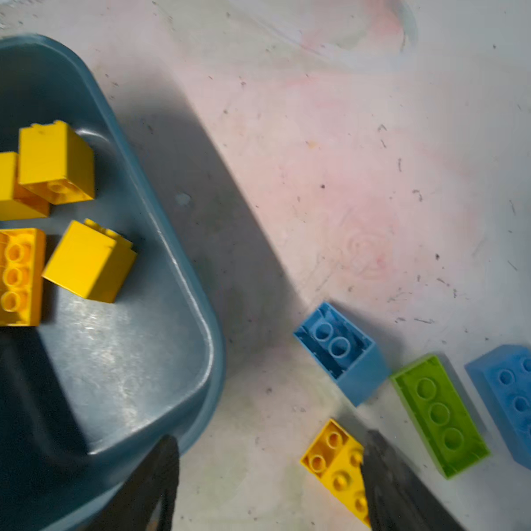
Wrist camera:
[request] Would 'it's to the left of the green brick @ (424,388)' be a correct hint for locating the blue lego @ (507,375) in this photo?
A: yes
B: no
[reply] B: no
[request] If sunlight bounced off a mirror at the blue lego @ (507,375) and landed on the green brick @ (424,388), which way in the frame would the reflected light travel, right or left?
A: right
B: left
[reply] B: left
